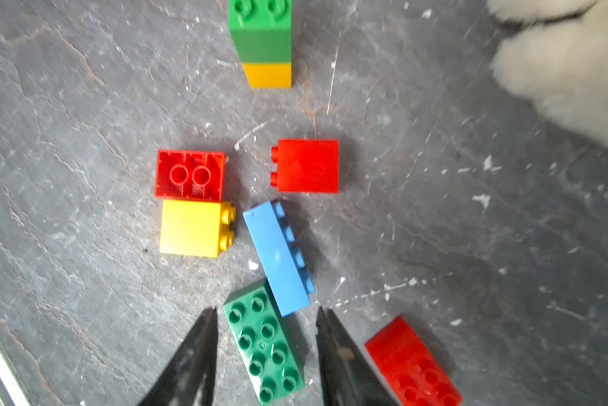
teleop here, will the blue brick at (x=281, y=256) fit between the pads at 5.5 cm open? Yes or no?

yes

